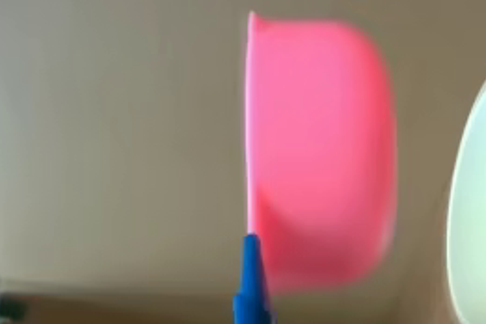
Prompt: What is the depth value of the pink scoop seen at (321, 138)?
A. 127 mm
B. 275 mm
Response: A.

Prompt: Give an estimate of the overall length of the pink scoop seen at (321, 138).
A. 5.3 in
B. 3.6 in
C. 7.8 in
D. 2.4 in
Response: D.

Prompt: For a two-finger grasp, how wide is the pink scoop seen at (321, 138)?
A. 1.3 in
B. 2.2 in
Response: A.

